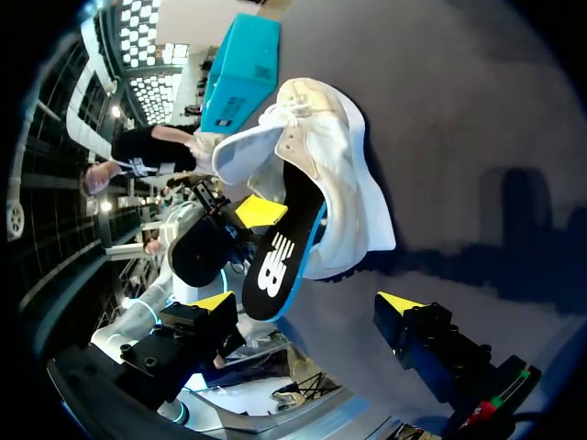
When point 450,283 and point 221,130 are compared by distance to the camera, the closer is point 450,283.
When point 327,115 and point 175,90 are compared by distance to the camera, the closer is point 327,115.
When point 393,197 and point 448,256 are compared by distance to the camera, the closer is point 448,256.
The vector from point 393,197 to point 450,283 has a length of 11.3 centimetres.
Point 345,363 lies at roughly 27.8 centimetres from the camera.
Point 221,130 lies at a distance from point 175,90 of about 777.2 centimetres.
